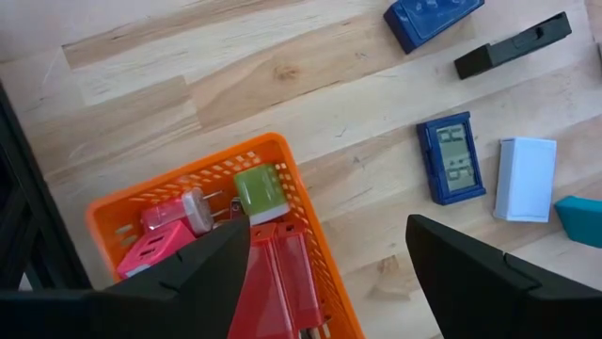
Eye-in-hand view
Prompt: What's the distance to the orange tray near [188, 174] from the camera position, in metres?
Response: 0.162 metres

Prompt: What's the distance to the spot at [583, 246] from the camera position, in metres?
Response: 0.239 metres

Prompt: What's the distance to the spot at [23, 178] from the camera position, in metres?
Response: 0.187 metres

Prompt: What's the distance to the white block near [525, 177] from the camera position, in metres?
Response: 0.217 metres

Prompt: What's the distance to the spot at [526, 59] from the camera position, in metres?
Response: 0.224 metres

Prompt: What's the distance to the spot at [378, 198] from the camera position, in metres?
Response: 0.221 metres

